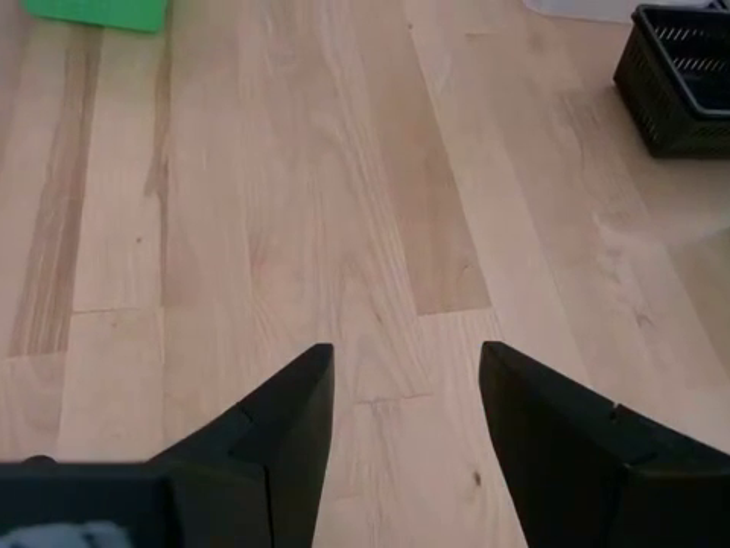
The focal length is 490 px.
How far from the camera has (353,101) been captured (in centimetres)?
35.6

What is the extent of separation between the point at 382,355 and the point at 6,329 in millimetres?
191

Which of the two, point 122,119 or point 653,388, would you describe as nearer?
point 653,388

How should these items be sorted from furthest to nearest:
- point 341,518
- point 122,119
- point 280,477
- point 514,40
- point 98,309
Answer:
1. point 514,40
2. point 122,119
3. point 98,309
4. point 341,518
5. point 280,477

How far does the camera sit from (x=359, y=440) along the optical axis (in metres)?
0.245

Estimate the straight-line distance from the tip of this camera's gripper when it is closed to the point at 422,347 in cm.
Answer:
16.8

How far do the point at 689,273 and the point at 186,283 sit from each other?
321 mm

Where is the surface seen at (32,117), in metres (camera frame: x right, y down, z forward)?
(-0.208, -0.098, 0.304)

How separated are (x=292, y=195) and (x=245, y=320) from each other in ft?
0.287

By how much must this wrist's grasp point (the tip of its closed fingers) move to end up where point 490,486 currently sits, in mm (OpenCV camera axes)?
(53, 86, 136)

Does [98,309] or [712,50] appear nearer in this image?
[98,309]

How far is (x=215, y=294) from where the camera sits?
0.269 metres

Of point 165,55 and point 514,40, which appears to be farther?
point 514,40

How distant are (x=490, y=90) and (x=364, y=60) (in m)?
0.101

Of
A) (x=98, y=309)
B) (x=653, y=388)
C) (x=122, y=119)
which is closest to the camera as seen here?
(x=98, y=309)

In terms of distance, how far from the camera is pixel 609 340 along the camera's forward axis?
0.972 feet

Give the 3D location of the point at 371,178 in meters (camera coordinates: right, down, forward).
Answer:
(0.004, -0.062, 0.325)

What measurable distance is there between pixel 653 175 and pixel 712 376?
6.06 inches

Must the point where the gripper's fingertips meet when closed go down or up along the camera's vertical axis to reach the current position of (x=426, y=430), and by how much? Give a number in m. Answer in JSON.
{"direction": "down", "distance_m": 0.061}

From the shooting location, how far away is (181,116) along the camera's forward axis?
1.064ft

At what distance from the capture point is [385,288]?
289mm

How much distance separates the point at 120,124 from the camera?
31.4 cm

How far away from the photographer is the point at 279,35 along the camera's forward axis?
0.377 metres

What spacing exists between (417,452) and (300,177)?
0.590ft

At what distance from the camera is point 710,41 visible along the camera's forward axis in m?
0.398

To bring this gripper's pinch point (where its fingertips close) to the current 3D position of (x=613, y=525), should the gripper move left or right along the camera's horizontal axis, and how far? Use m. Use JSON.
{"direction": "right", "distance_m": 0.022}

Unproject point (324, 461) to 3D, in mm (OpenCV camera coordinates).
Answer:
(-8, 36, 94)
